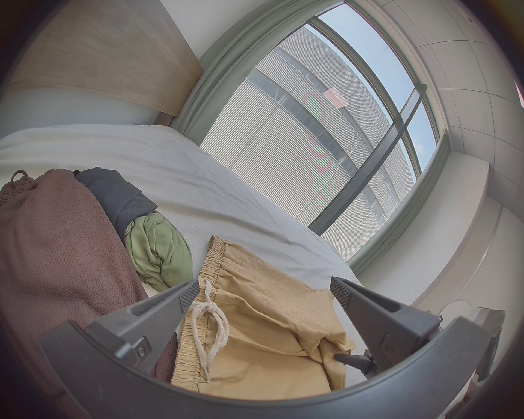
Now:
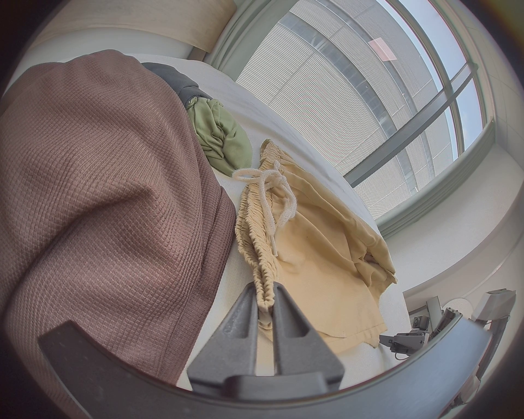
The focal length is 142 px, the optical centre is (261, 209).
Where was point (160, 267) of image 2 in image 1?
out of view
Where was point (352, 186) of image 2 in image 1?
[320, 233]
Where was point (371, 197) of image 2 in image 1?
[339, 240]
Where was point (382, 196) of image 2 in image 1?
[350, 236]
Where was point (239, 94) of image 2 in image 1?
[197, 168]
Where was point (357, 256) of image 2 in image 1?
[308, 347]
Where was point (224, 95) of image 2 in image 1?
[178, 178]
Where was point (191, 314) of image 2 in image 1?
out of view
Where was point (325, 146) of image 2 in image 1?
[288, 201]
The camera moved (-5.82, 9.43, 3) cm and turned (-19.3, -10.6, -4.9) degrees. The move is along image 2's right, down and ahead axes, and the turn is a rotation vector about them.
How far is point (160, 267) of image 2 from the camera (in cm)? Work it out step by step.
Match in image 1: out of view, so can't triangulate
Estimated depth ≈ 6.3 cm
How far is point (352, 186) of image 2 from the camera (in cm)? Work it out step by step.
Match in image 1: (320, 233)
Lens distortion: too large to triangulate
Estimated depth ≈ 125.5 cm
